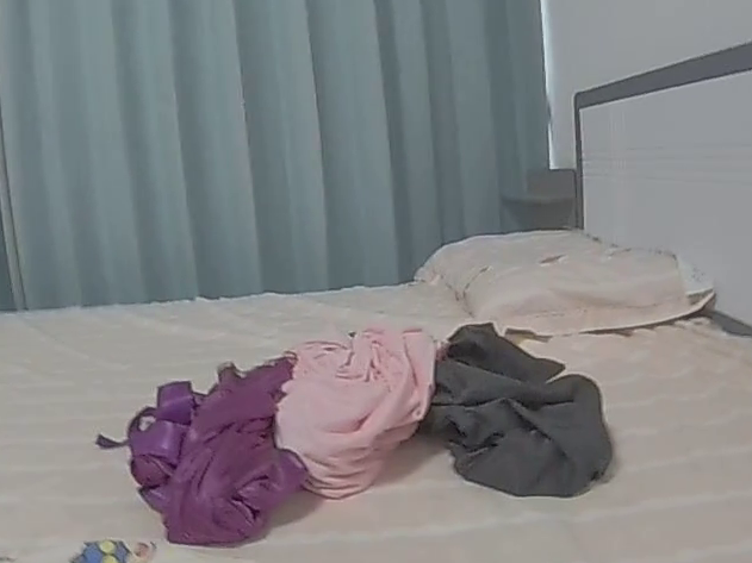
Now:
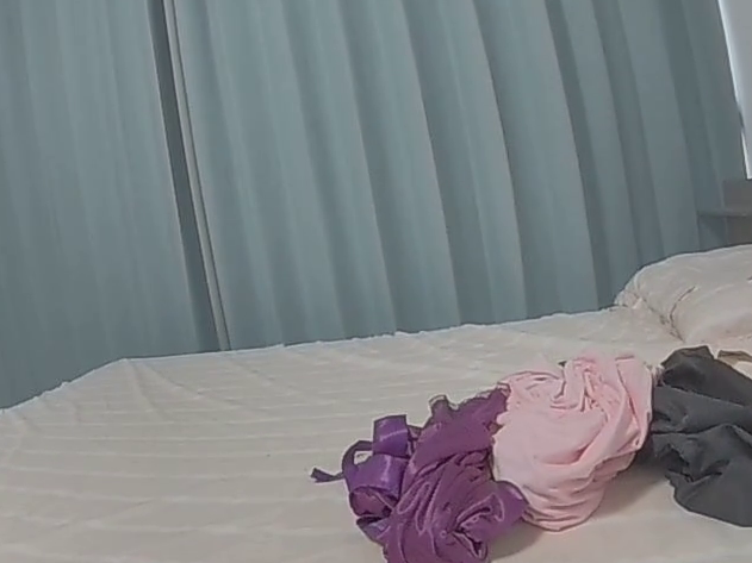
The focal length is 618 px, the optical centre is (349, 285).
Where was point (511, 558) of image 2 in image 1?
[290, 526]
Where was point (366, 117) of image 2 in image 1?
[181, 78]
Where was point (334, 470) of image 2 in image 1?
[119, 437]
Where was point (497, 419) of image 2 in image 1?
[282, 388]
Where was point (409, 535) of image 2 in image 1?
[187, 502]
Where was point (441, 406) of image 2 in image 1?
[227, 373]
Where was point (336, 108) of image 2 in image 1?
[151, 67]
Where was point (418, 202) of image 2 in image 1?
[227, 170]
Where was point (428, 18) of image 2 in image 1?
out of view
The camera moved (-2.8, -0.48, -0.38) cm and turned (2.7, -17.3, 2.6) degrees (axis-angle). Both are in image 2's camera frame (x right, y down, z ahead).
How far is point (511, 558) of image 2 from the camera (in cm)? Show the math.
Match in image 1: (290, 526)
Lens distortion: too large to triangulate
Depth ≈ 51.0 cm
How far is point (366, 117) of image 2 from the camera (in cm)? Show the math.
Match in image 1: (181, 78)
Lens distortion: too large to triangulate
Depth ≈ 185.9 cm
